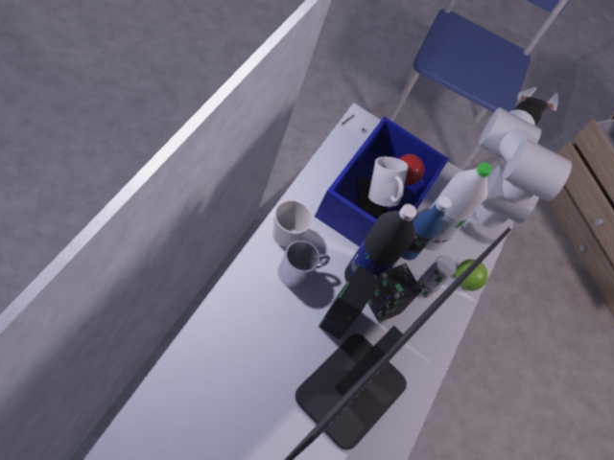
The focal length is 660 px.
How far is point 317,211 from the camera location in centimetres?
160.6

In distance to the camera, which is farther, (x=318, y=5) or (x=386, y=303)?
(x=318, y=5)

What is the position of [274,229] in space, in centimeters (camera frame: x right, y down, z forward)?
(-7.3, -0.1, 152.6)

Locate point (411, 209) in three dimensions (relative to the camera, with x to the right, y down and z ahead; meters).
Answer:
(0.209, -0.041, 1.319)

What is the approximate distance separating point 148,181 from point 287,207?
0.418 m

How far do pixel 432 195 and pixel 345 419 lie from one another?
665 mm

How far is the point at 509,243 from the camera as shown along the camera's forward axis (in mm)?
2818

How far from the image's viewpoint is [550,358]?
8.470 ft

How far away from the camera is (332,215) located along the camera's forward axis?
1584 mm

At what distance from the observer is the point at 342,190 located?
5.532 feet

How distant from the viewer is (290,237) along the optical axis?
4.950ft

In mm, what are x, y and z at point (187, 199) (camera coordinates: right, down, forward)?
(-270, -69, 1515)

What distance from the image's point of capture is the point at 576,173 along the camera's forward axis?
8.544 feet

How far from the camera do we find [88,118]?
2.615 metres

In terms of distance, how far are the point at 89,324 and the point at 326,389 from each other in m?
0.511

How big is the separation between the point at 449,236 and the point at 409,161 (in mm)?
209

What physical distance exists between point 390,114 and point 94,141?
120.2 cm

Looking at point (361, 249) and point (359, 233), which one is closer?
point (361, 249)

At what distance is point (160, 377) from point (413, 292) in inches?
21.89

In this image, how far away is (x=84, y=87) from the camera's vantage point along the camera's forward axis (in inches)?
105.58
